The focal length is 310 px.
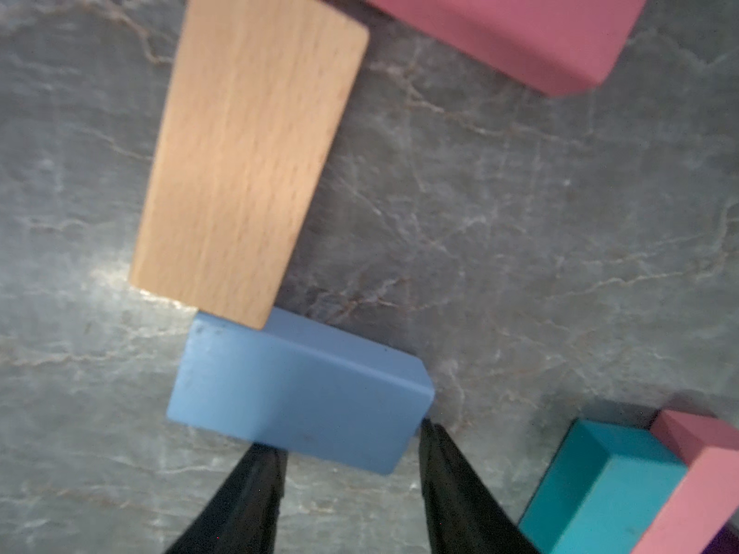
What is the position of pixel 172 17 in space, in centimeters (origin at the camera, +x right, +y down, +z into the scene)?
(-4.0, -4.9, 5.9)

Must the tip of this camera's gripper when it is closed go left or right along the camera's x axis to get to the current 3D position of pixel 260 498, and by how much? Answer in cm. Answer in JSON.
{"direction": "left", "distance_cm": 1.9}

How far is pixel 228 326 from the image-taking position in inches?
2.62

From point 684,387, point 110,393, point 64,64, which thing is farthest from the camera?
point 684,387

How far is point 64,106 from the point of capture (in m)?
0.060

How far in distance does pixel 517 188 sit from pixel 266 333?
0.070 m

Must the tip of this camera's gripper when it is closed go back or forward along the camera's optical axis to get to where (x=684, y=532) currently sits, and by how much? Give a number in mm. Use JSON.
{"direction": "forward", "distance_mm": 22}

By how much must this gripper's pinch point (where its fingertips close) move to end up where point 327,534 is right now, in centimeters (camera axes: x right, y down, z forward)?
(-1.0, 3.9, 1.8)

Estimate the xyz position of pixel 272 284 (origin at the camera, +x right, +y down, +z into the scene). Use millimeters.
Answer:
(-21, 1, 65)

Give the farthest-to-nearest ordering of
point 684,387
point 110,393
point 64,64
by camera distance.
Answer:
1. point 684,387
2. point 110,393
3. point 64,64

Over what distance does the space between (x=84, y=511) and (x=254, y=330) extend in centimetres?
9.2

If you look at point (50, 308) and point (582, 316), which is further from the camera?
point (582, 316)

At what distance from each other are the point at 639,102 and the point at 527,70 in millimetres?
35

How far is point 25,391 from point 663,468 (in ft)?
0.621

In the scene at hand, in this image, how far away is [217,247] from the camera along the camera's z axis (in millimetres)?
61

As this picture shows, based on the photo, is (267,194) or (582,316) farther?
(582,316)

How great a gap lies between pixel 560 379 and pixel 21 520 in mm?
177

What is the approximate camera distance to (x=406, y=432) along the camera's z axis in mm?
83

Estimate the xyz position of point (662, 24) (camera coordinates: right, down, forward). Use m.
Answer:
(0.066, -0.054, 0.074)

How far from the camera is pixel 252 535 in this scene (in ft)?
0.219

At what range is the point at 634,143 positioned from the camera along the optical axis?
0.082 m

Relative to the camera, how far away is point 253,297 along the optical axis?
0.065 meters

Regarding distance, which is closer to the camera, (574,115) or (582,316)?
(574,115)

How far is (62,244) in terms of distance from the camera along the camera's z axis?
0.069 metres

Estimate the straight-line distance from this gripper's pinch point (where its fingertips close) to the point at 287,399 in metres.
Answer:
0.033

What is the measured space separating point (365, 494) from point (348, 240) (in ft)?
0.280

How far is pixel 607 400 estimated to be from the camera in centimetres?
11.2
